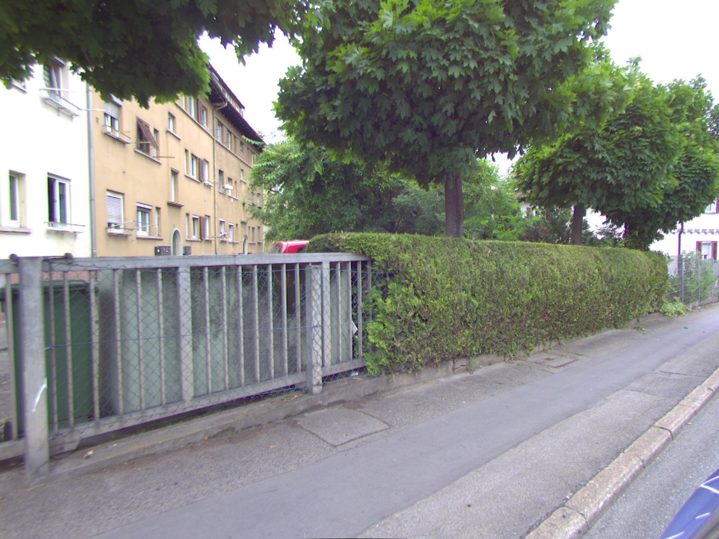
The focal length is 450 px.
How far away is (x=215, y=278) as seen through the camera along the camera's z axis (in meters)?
3.53

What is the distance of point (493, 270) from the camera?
560cm

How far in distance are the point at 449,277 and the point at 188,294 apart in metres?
2.81

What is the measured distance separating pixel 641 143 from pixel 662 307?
565cm

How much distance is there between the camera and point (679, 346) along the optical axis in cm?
755

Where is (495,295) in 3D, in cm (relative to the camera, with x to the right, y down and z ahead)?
(171, 32, 564)

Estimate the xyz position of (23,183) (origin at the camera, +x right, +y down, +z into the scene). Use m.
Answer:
(-7.35, -1.82, 9.67)

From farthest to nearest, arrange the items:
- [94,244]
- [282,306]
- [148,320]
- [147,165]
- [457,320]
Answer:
[147,165]
[94,244]
[457,320]
[282,306]
[148,320]

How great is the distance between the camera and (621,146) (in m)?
7.64

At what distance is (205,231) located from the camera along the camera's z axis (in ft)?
82.6

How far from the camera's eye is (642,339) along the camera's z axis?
8.04 metres

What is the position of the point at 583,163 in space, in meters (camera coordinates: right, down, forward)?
(3.91, -1.77, 7.77)

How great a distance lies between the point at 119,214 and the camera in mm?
14520

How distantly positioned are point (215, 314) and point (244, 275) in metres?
0.38

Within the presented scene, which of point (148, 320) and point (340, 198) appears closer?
point (148, 320)

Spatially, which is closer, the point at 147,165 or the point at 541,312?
the point at 541,312

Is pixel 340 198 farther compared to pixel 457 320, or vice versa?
pixel 340 198

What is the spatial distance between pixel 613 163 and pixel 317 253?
20.0 feet

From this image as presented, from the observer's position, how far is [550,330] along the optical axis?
6.99 metres

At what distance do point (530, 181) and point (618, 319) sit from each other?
3.28m

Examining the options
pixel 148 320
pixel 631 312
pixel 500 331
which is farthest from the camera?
pixel 631 312

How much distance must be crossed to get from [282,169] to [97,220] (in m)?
5.64

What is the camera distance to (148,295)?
3181 mm
